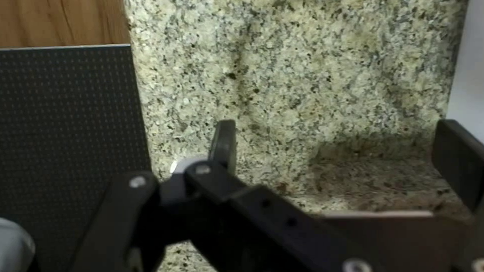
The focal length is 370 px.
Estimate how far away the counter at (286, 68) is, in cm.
53.1
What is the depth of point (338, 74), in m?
0.531
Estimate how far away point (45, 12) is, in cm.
125.3
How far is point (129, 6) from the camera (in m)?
0.468
